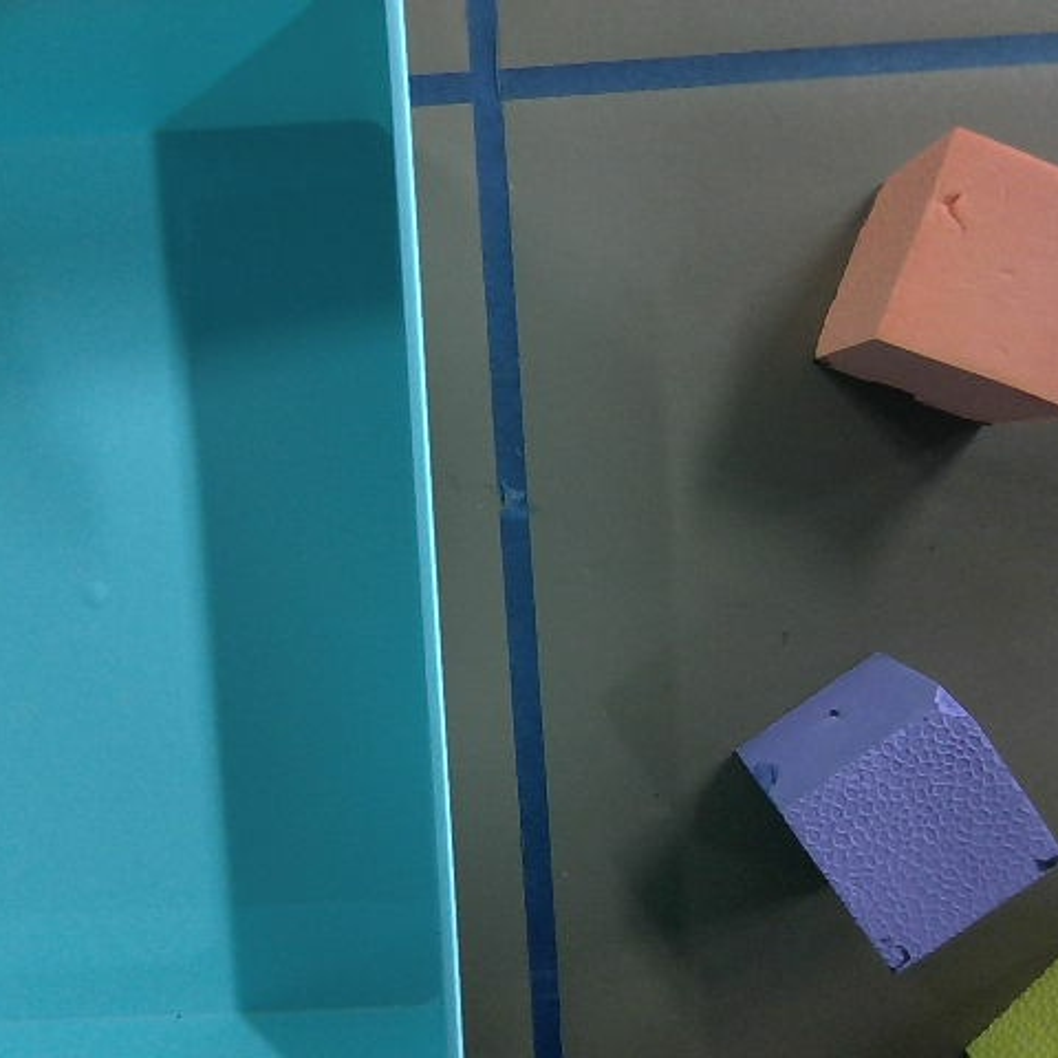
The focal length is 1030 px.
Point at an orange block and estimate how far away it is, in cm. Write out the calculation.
Location: (995, 270)
Opposite edges: (940, 406), (1039, 158)
Size in pixels = sqrt((1039 - 940)^2 + (406 - 158)^2) = 267 px
Real size: about 7.5 cm
Depth = focal length * real size / size in pixels = 1030 * 7.5 / 267 = 28.9 cm
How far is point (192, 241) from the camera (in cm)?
33.6
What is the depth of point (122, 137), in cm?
33.4
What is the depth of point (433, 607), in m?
0.246
